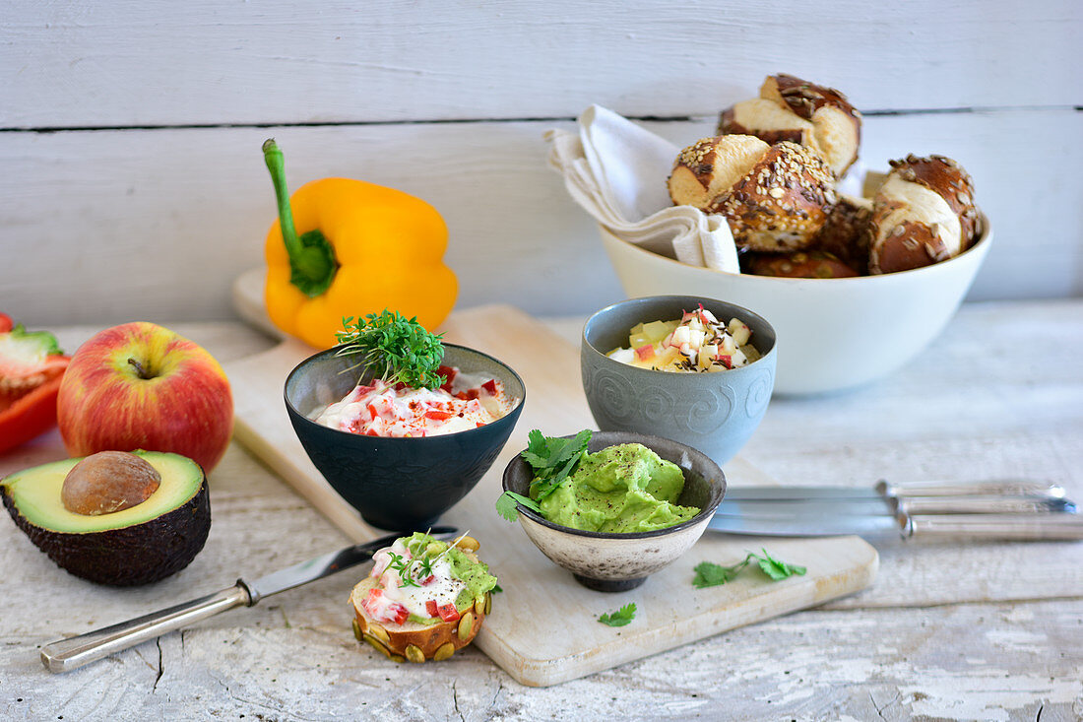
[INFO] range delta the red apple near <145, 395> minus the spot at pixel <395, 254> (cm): -15.5
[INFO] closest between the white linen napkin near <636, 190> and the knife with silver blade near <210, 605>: knife with silver blade
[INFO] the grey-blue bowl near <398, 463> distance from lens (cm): 70.5
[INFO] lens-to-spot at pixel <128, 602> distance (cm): 71.3
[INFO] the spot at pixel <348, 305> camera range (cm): 91.1
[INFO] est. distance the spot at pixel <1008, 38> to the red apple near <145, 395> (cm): 59.2
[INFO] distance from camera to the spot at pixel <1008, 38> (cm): 99.5
